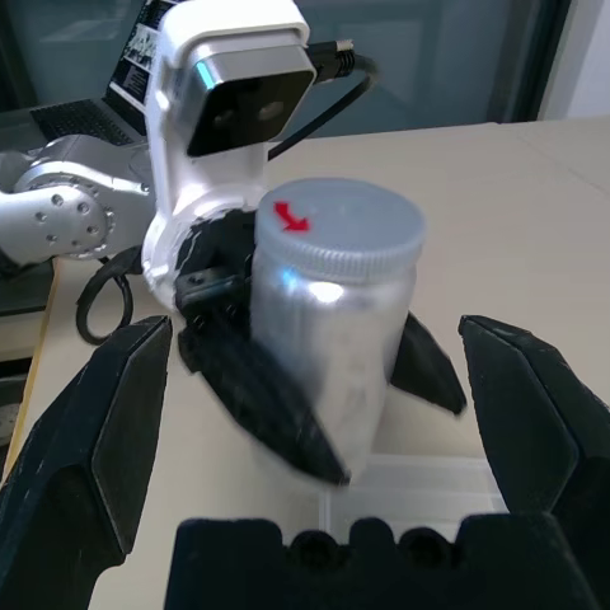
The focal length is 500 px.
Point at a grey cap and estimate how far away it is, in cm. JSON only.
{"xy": [341, 229], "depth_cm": 14.2}
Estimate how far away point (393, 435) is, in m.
0.31
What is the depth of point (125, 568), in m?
0.25
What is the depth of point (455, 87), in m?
1.44
